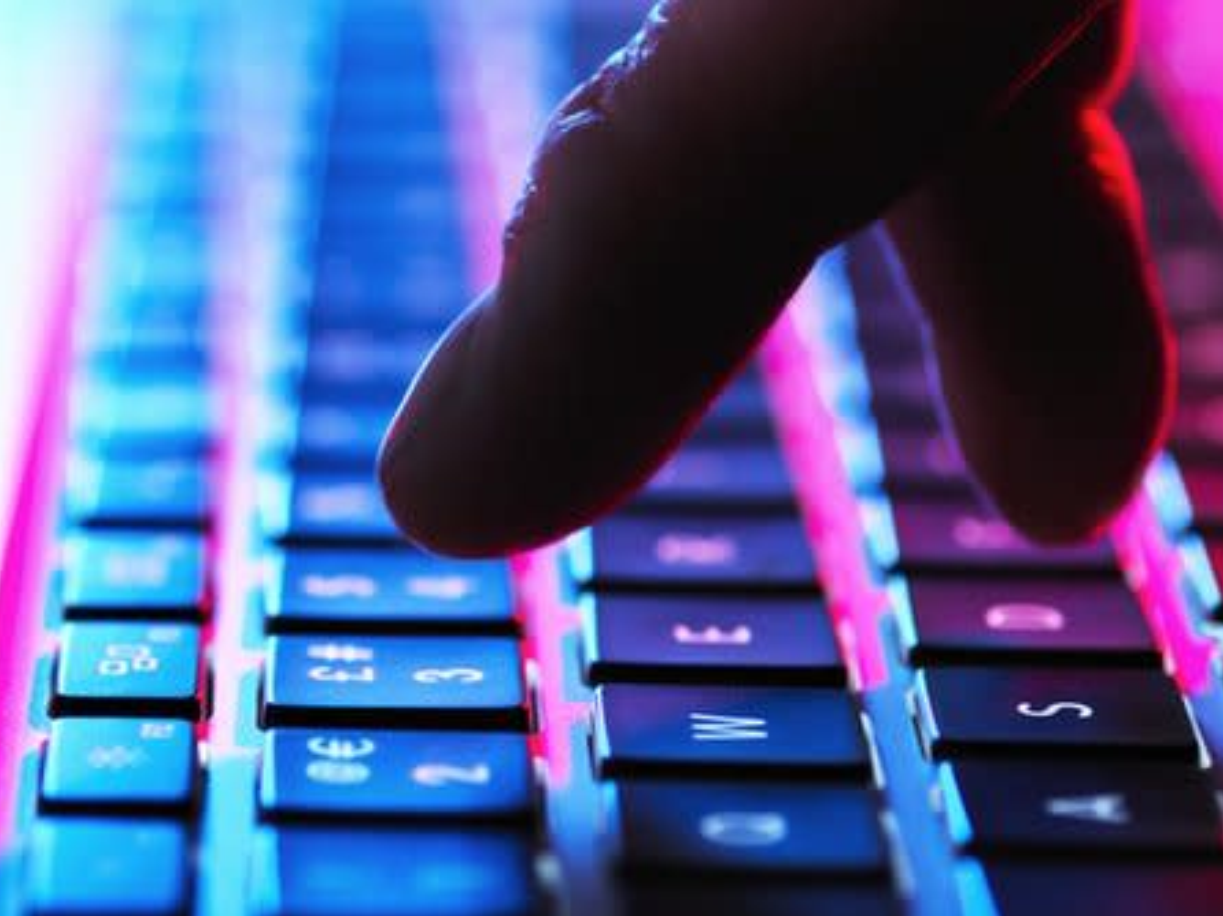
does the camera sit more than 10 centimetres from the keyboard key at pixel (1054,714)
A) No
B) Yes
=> B) Yes
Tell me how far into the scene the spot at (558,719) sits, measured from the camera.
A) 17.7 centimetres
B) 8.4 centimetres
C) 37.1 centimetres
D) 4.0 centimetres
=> A) 17.7 centimetres
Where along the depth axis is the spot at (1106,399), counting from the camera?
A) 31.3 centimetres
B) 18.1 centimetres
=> B) 18.1 centimetres
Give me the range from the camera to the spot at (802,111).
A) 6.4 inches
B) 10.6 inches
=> A) 6.4 inches
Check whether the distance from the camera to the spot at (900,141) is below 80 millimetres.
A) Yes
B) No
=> B) No
